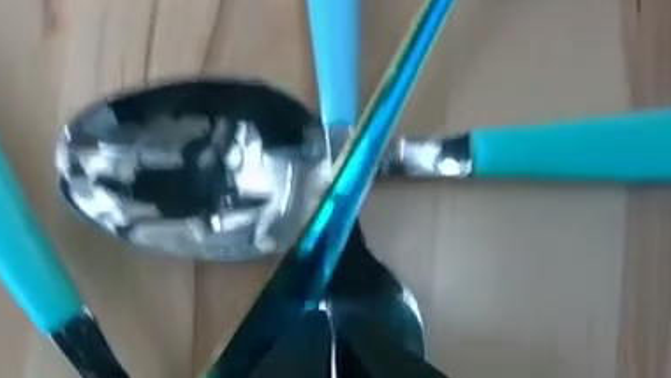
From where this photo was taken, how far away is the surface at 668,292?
It's roughly 13.6 cm from the lens.
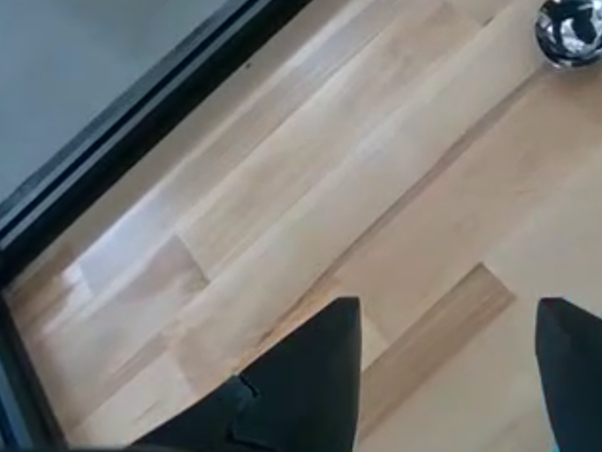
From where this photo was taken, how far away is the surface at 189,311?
It's roughly 31.3 cm from the lens.
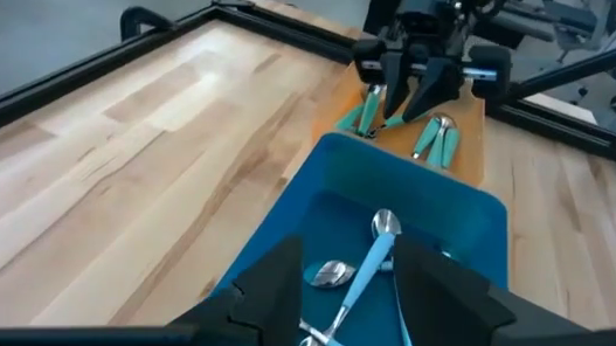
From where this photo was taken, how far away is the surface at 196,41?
It's roughly 61.0 cm from the lens.
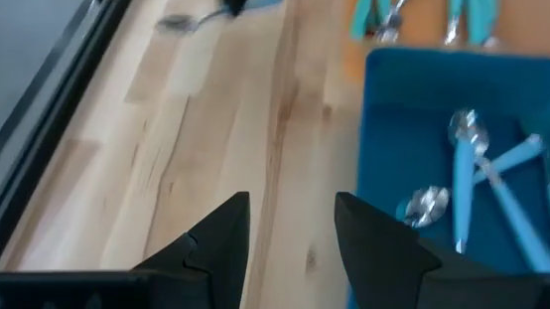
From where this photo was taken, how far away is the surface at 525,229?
It's roughly 25.0 cm from the lens.
